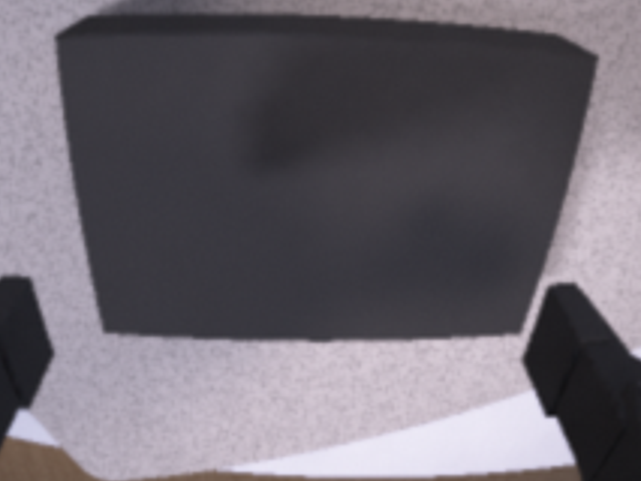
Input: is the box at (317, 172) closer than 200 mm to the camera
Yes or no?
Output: Yes
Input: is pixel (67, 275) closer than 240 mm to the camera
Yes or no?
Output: Yes
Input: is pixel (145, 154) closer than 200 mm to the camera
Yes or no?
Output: Yes
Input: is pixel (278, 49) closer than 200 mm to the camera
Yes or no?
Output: Yes
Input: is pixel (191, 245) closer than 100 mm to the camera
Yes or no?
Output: No
